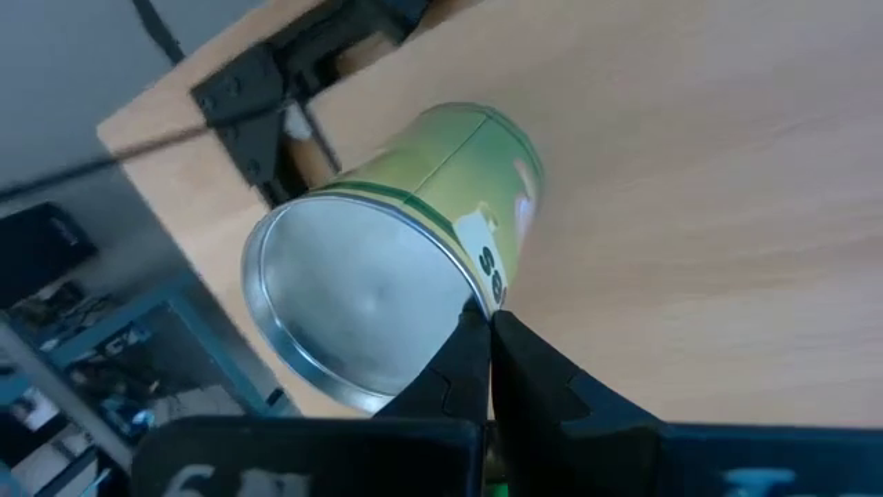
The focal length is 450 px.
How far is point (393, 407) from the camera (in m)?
0.061
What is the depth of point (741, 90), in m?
0.146
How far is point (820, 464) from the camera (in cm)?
3.5
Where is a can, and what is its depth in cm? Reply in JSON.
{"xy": [373, 256], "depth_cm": 11.7}
